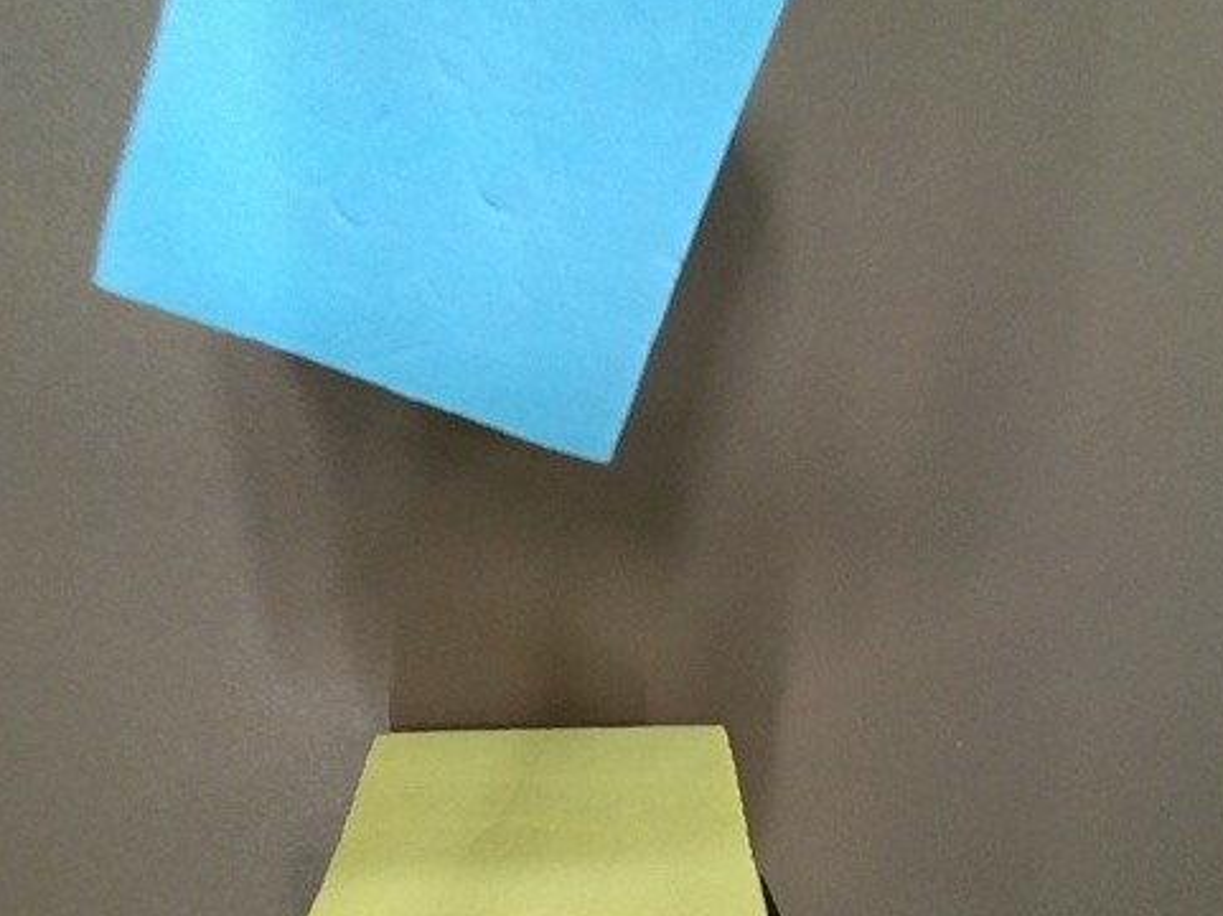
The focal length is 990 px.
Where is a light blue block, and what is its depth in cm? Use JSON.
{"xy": [418, 166], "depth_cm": 10.3}
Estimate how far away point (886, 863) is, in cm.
19.7
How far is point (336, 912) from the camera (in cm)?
12.3
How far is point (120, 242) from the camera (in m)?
0.102
